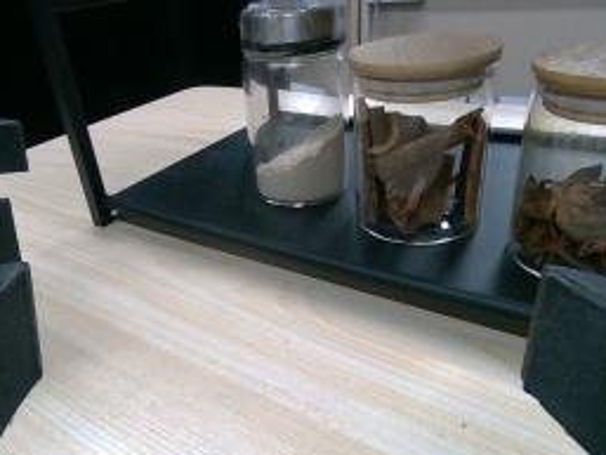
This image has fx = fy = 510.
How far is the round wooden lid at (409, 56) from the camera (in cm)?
21.3
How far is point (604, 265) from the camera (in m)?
0.199
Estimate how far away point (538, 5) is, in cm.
135.5
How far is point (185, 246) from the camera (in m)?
0.301
